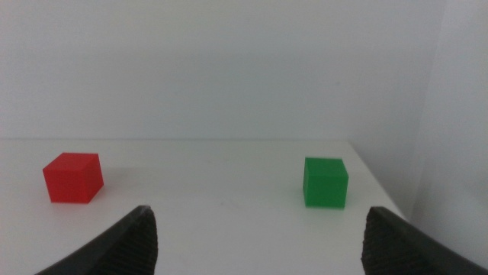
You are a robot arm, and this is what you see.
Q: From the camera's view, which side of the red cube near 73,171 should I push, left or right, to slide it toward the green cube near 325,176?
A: left
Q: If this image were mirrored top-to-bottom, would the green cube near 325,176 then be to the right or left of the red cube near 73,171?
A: right
